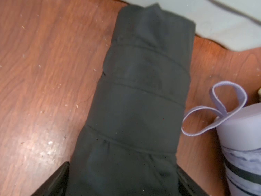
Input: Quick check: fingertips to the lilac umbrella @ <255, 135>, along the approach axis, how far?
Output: 9 mm
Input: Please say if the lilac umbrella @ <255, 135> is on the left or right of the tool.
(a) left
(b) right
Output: b
